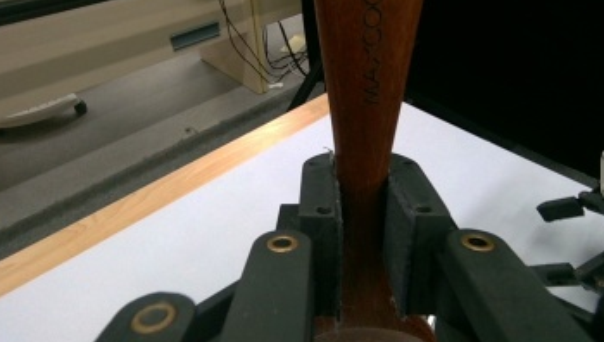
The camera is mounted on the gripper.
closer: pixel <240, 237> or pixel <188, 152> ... Pixel <240, 237>.
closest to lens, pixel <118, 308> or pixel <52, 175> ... Pixel <118, 308>.
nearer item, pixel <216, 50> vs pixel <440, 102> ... Pixel <440, 102>.
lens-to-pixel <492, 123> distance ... 143 cm.
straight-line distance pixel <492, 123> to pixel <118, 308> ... 144 cm.
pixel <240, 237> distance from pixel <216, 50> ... 177 cm.
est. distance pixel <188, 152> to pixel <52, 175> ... 53 cm.
